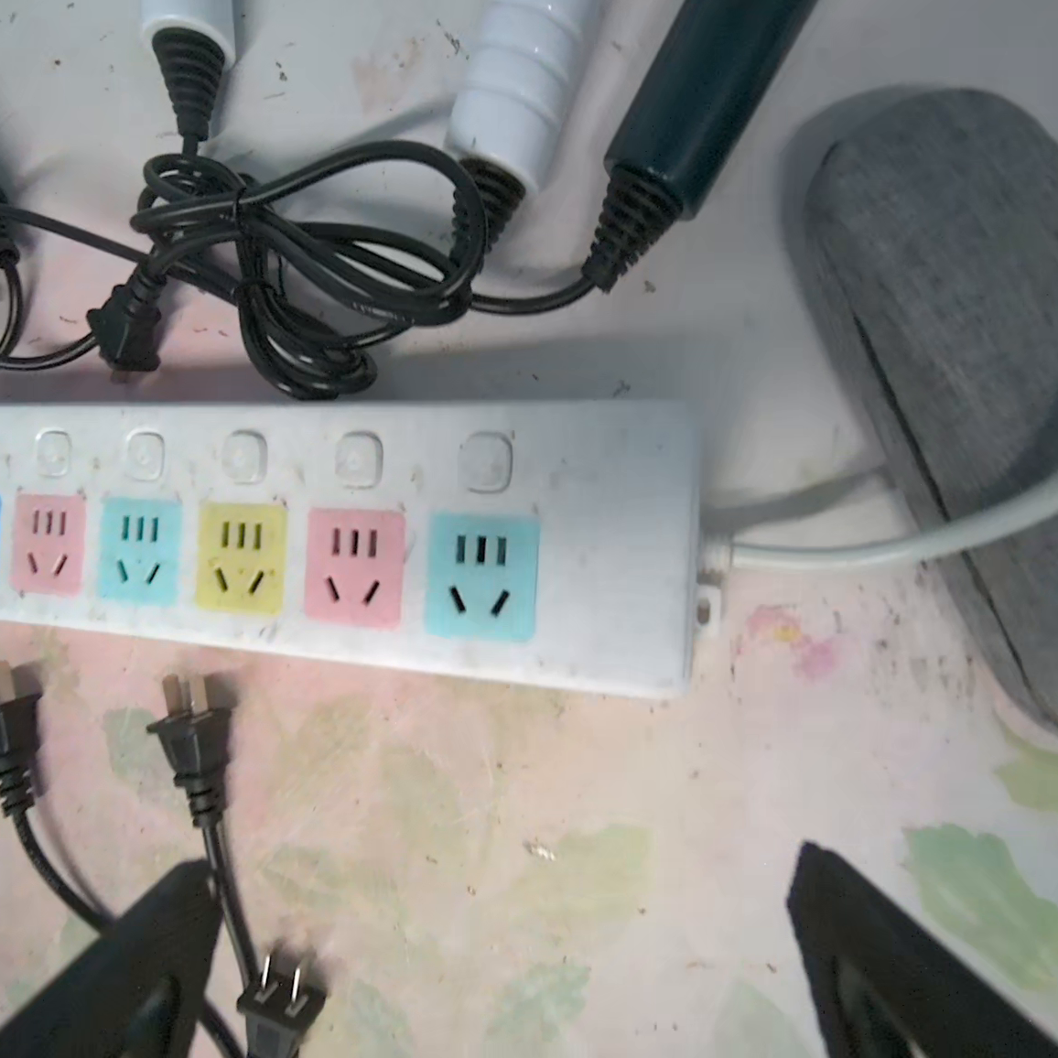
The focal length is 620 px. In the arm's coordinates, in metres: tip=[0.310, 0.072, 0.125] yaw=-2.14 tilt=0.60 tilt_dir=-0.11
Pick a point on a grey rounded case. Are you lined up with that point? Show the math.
Grey rounded case: at (1027, 415)
Spot straight below the gripper: (590, 714)
Error right in the picture ≈ 0.106 m
Error up in the picture ≈ 0.079 m
Picture right, in the arm's axes = (cos(yaw), sin(yaw)) = (cos(-2.14), sin(-2.14)) = (-0.539, -0.842)
Picture up, in the arm's axes = (-sin(yaw), cos(yaw)) = (0.842, -0.539)
Move = error right × picture right + error up × picture up = 0.106 × (-0.539, -0.842) + 0.079 × (0.842, -0.539) = (0.009, -0.132) m
Goal = tip + move = (0.310, 0.072) + (0.009, -0.132) = (0.319, -0.060) m
Length of the move = √(0.009² + (-0.132)²) = 0.132 m
Lined up (within 0.02 m)? 0.132 ≥ 0.02, so no
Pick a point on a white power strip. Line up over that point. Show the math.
White power strip: at (304, 538)
Spot straight below the gripper: (590, 714)
Error right in the picture ≈ -0.087 m
Error up in the picture ≈ 0.054 m
Picture right, in the arm's axes = (cos(yaw), sin(yaw)) = (cos(-2.14), sin(-2.14)) = (-0.539, -0.842)
Picture up, in the arm's axes = (-sin(yaw), cos(yaw)) = (0.842, -0.539)
Move = error right × picture right + error up × picture up = -0.087 × (-0.539, -0.842) + 0.054 × (0.842, -0.539) = (0.092, 0.044) m
Goal = tip + move = (0.310, 0.072) + (0.092, 0.044) = (0.402, 0.116) m
Length of the move = √(0.092² + 0.044²) = 0.102 m
Lined up before the move (within 0.02 m)? 0.102 ≥ 0.02, so no
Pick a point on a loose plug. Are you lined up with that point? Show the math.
Loose plug: at (276, 1000)
Spot straight below the gripper: (590, 714)
Error right in the picture ≈ -0.114 m
Error up in the picture ≈ -0.102 m
Picture right, in the arm's axes = (cos(yaw), sin(yaw)) = (cos(-2.14), sin(-2.14)) = (-0.539, -0.842)
Picture up, in the arm's axes = (-sin(yaw), cos(yaw)) = (0.842, -0.539)
Move = error right × picture right + error up × picture up = -0.114 × (-0.539, -0.842) + (-0.102) × (0.842, -0.539) = (-0.024, 0.151) m
Goal = tip + move = (0.310, 0.072) + (-0.024, 0.151) = (0.286, 0.223) m
Length of the move = √((-0.024)² + 0.151²) = 0.153 m
Lined up (within 0.02 m)? 0.153 ≥ 0.02, so no
